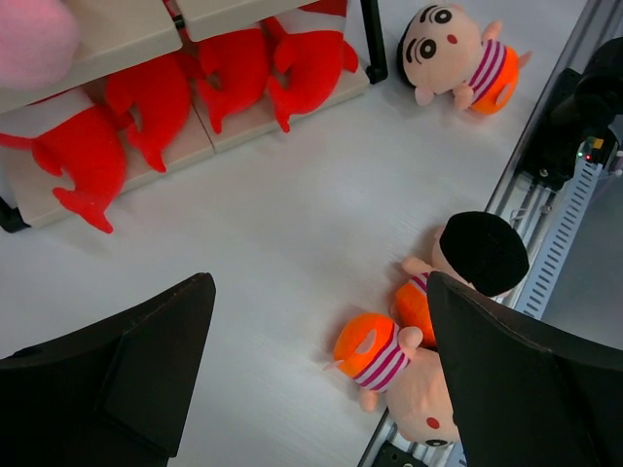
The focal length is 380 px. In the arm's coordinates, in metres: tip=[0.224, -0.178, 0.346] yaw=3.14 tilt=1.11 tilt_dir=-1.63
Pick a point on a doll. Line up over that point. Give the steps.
Doll: at (444, 53)
Where the gripper would land: (294, 312)
Offset right in the image ≈ 0.178 m
Offset up in the image ≈ 0.311 m
Image right, in the arm's axes = (cos(yaw), sin(yaw)) = (cos(3.14), sin(3.14)) = (-1.000, 0.002)
Image up, in the arm's axes = (-sin(yaw), cos(yaw)) = (-0.002, -1.000)
Move = offset right * image right + offset up * image up = 0.178 * (-1.000, 0.002) + 0.311 * (-0.002, -1.000) = (-0.179, -0.311) m
Goal = tip + move = (0.224, -0.178) + (-0.179, -0.311) = (0.045, -0.489) m
Length of the move = sqrt((-0.179)^2 + (-0.311)^2) = 0.359 m
Lined up before moving (within 0.02 m)? 0.359 >= 0.02, so no
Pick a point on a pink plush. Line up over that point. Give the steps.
Pink plush: at (40, 33)
Where the gripper would land: (294, 312)
Offset right in the image ≈ -0.151 m
Offset up in the image ≈ 0.141 m
Image right, in the arm's axes = (cos(yaw), sin(yaw)) = (cos(3.14), sin(3.14)) = (-1.000, 0.002)
Image up, in the arm's axes = (-sin(yaw), cos(yaw)) = (-0.002, -1.000)
Move = offset right * image right + offset up * image up = -0.151 * (-1.000, 0.002) + 0.141 * (-0.002, -1.000) = (0.151, -0.141) m
Goal = tip + move = (0.224, -0.178) + (0.151, -0.141) = (0.375, -0.319) m
Length of the move = sqrt(0.151^2 + (-0.141)^2) = 0.207 m
Lined up before moving (within 0.02 m)? 0.207 >= 0.02, so no
